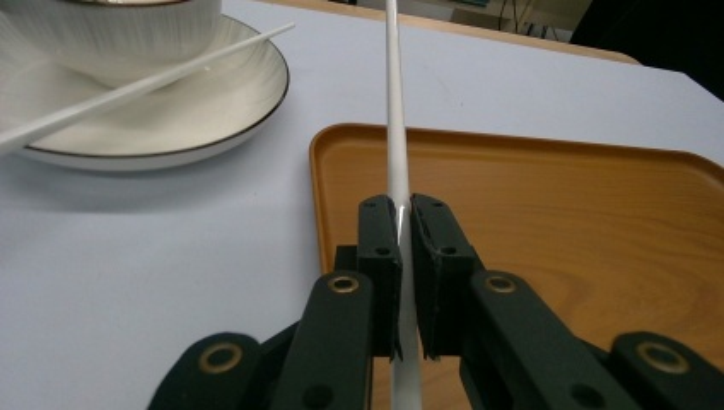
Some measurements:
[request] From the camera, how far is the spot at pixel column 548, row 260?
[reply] 22 cm.
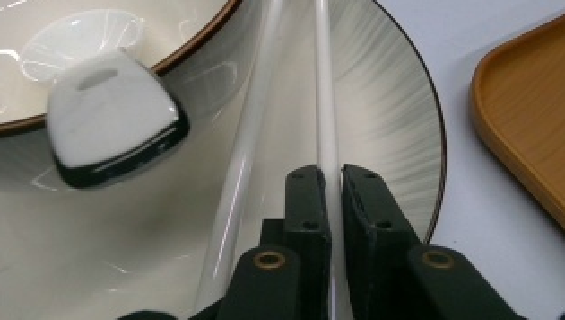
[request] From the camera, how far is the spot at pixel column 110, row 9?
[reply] 14 cm.
